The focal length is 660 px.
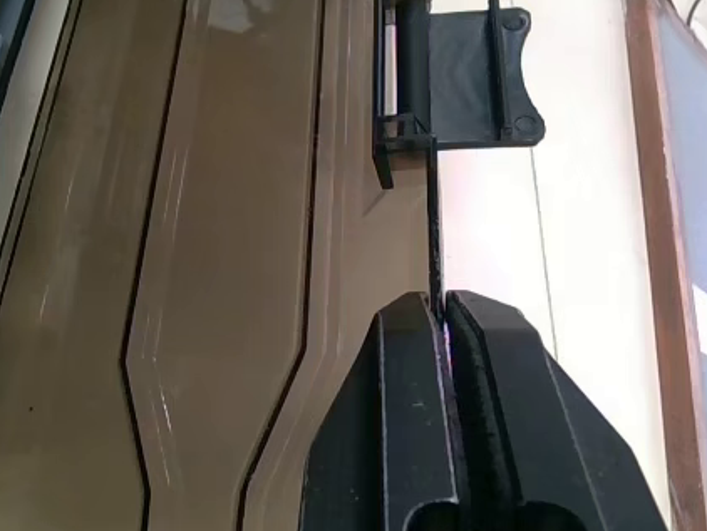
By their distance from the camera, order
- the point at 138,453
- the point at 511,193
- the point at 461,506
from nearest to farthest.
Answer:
the point at 461,506
the point at 138,453
the point at 511,193

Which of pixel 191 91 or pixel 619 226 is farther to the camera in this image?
pixel 619 226

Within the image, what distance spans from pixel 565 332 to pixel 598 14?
24.5 cm

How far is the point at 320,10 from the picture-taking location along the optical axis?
162 millimetres

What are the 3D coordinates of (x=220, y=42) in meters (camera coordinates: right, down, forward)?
(-0.032, -0.054, 0.160)

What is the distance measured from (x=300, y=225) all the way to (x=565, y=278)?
20.5 cm

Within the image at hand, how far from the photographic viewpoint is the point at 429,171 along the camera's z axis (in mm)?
126

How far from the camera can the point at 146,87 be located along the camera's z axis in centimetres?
15.4

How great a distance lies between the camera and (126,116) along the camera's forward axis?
0.496 ft

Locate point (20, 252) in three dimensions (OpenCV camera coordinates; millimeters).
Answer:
(-70, -3, 137)

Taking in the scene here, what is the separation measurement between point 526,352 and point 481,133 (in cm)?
6.0

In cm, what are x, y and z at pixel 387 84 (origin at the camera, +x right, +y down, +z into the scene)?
(0.7, -3.7, 13.6)

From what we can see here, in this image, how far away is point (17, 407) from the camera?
0.127 meters

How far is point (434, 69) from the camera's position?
0.128m

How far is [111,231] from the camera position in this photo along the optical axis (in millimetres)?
141

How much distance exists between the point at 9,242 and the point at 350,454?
104 mm

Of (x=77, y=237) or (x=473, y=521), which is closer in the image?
(x=473, y=521)

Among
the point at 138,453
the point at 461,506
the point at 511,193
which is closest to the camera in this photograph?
the point at 461,506

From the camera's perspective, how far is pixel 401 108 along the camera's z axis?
127mm

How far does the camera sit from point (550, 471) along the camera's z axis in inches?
2.42

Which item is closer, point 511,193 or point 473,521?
point 473,521

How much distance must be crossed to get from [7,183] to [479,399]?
0.117m

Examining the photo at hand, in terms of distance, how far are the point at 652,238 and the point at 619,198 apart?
0.030 m
